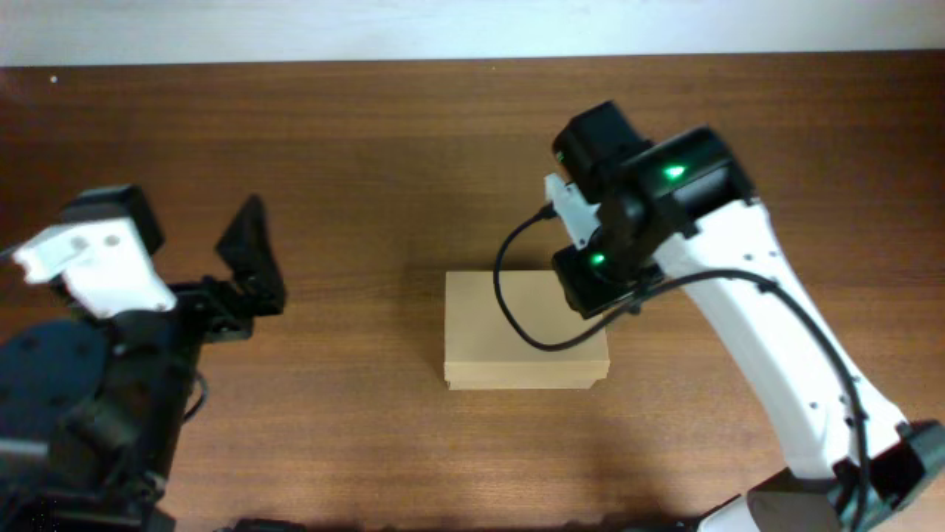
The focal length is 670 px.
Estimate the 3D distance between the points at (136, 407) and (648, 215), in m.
0.333
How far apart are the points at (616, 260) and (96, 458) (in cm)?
39.0
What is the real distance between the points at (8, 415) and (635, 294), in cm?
47.6
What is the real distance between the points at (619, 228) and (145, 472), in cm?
34.1
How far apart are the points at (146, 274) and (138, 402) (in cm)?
11.0
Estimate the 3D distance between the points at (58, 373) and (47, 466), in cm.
5.1
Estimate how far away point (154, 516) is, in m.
0.372
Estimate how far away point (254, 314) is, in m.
0.483
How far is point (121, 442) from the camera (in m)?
0.368
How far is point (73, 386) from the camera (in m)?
0.324
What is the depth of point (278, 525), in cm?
70.5
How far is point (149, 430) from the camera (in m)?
0.395
